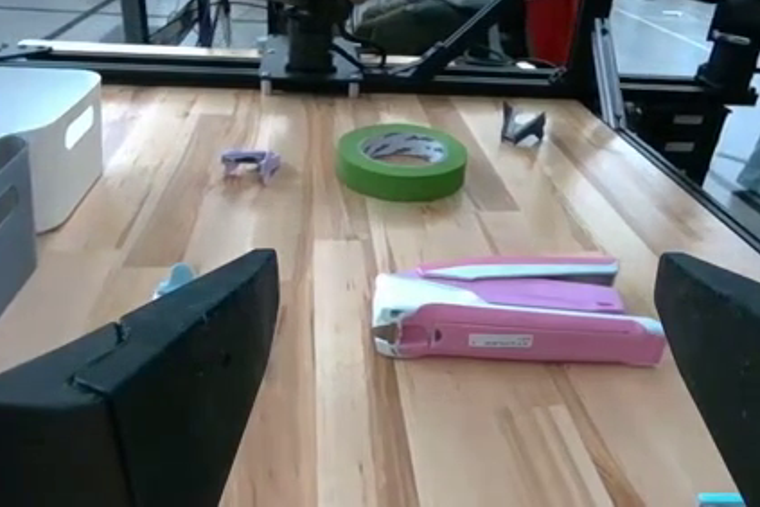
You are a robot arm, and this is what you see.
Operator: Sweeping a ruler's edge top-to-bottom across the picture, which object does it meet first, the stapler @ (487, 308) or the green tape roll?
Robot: the green tape roll
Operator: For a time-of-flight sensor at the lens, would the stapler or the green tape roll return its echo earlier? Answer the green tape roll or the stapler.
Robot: the stapler
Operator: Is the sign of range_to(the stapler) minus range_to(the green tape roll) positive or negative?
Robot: negative
